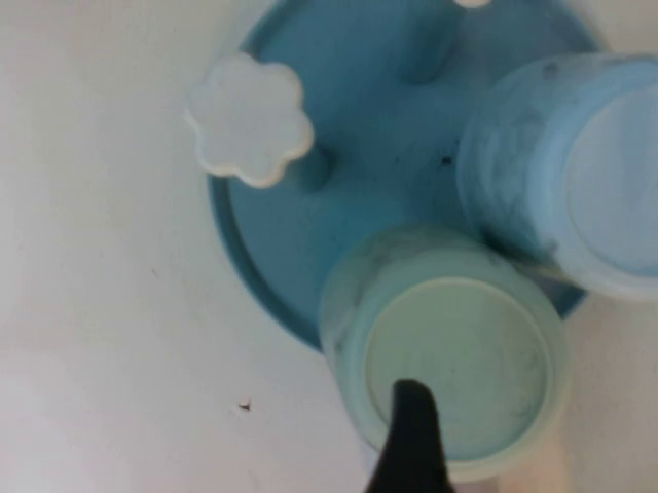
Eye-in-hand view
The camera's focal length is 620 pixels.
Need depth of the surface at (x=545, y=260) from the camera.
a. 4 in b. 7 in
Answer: b
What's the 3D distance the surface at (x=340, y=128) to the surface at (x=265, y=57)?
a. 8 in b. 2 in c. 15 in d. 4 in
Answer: b
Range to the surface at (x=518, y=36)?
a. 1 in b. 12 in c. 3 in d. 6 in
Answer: b
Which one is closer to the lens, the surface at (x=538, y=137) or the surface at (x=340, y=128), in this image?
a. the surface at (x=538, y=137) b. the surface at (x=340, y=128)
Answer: a
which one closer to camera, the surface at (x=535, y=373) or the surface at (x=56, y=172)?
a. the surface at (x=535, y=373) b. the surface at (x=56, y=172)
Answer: a
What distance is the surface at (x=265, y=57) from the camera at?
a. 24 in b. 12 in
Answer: b
